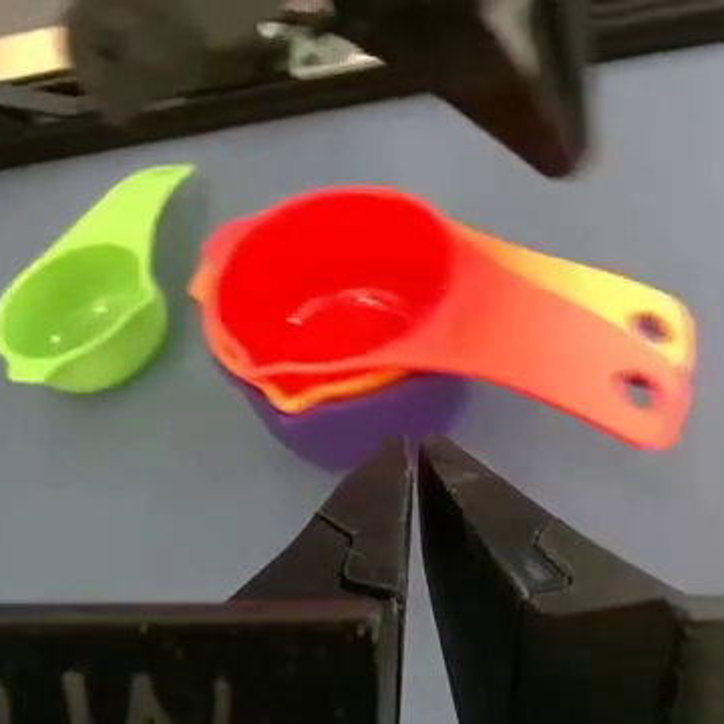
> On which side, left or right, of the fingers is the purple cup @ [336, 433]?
left
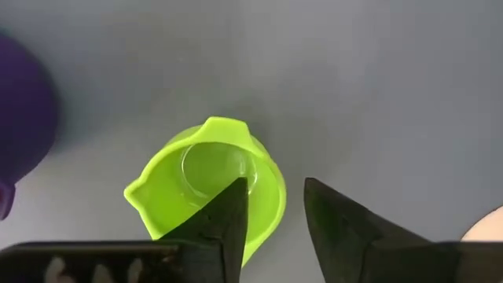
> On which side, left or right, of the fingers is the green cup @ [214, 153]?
left
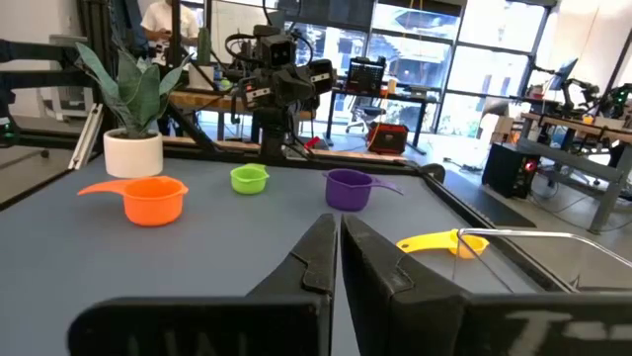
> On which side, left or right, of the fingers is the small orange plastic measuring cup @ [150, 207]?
left
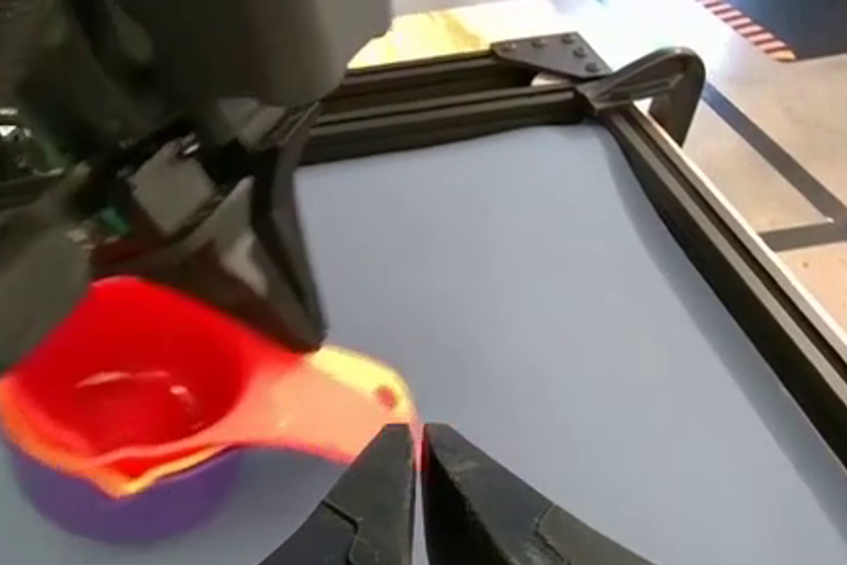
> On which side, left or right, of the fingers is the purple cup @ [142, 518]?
left
